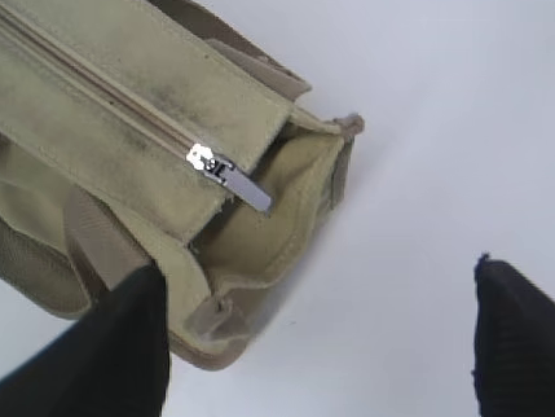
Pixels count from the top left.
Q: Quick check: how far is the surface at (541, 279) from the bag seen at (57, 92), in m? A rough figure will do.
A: About 0.32 metres
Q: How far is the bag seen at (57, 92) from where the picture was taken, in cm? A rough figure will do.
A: About 28 centimetres
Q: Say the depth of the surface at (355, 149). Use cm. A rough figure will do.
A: About 44 centimetres
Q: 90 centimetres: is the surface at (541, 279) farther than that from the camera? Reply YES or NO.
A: NO
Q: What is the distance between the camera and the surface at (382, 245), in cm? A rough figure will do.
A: About 43 centimetres
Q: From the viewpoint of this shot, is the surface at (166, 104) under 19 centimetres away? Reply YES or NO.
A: NO
